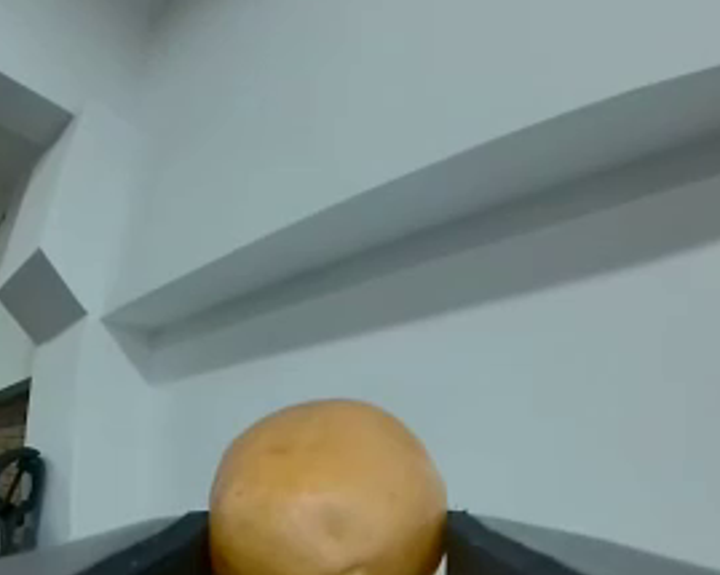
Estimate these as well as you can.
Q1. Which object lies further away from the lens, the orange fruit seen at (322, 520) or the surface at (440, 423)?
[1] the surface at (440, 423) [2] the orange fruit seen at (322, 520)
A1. [1]

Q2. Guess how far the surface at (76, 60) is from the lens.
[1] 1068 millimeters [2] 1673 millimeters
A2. [1]

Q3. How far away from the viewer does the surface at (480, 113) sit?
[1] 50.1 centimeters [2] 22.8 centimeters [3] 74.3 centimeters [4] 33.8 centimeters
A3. [1]

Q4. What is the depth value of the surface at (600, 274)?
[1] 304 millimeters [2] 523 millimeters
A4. [2]

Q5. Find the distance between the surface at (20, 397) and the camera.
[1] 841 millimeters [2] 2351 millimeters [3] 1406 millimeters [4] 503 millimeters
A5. [3]

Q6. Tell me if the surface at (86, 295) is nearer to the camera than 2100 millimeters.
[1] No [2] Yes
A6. [2]

